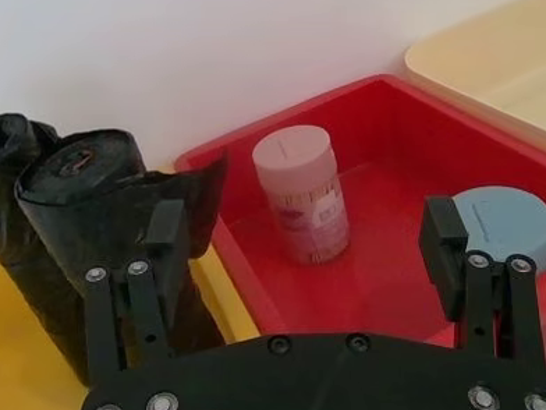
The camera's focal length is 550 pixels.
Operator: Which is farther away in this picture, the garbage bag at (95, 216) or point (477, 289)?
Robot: Looks like the garbage bag at (95, 216).
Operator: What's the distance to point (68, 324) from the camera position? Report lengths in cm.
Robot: I'd estimate 29.9 centimeters.
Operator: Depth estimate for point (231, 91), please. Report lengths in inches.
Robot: Approximately 15.7 inches.
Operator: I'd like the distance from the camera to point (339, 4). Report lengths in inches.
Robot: About 16.3 inches from the camera.
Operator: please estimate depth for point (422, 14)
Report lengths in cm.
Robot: Point (422, 14) sits about 45.4 centimeters away.
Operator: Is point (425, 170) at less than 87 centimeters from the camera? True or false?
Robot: true
